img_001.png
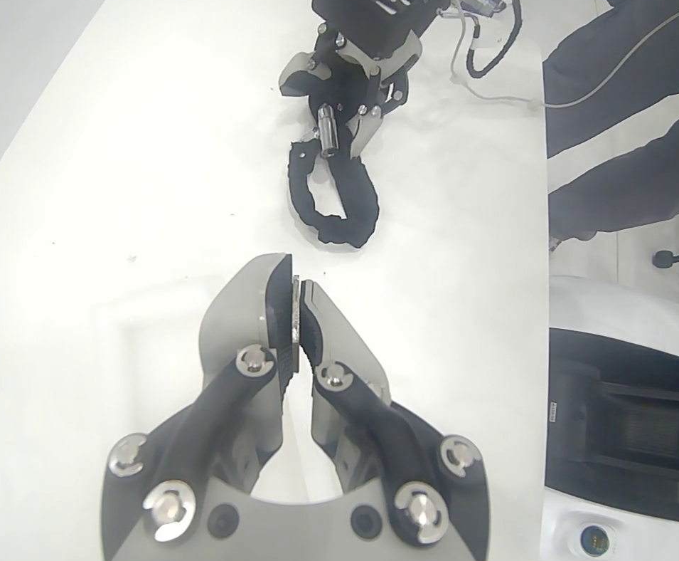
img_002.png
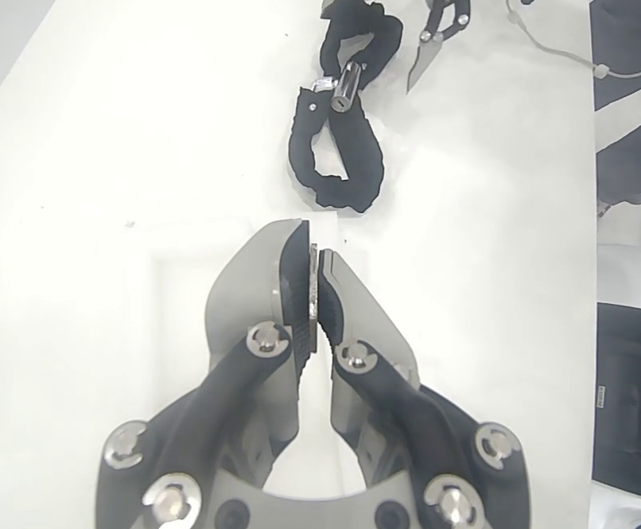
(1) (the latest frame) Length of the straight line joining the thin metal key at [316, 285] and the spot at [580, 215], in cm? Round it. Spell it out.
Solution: Thirty-four centimetres
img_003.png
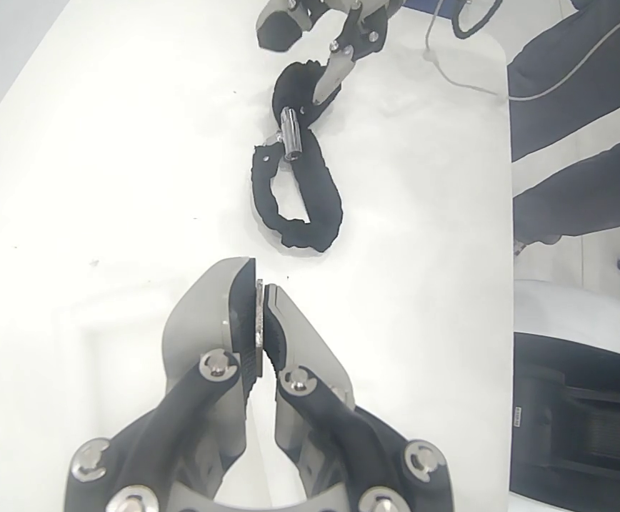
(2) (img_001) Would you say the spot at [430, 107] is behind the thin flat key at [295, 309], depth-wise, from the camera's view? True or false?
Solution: True
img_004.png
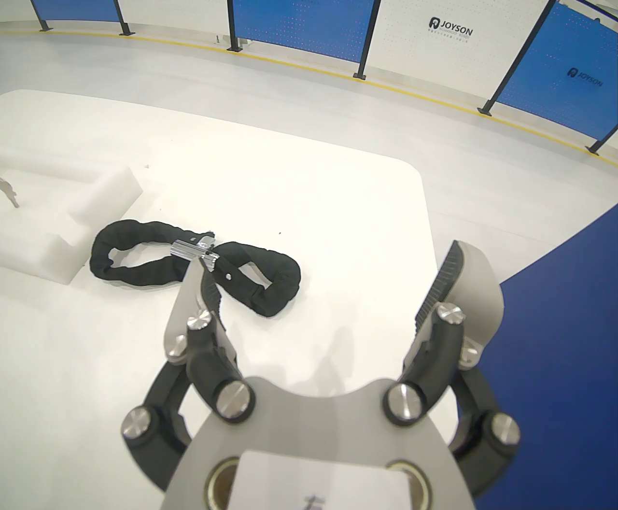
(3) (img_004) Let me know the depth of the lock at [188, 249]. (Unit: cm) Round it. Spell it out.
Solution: Twenty-five centimetres
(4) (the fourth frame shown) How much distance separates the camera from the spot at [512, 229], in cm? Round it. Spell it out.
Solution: One hundred thirty-six centimetres
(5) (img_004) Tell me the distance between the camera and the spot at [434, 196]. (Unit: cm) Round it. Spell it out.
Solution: One hundred forty-three centimetres
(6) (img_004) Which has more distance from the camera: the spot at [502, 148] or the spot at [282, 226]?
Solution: The spot at [502, 148]
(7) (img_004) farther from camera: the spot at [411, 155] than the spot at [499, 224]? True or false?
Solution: True
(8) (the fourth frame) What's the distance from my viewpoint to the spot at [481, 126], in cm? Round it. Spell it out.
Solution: Two hundred seventeen centimetres
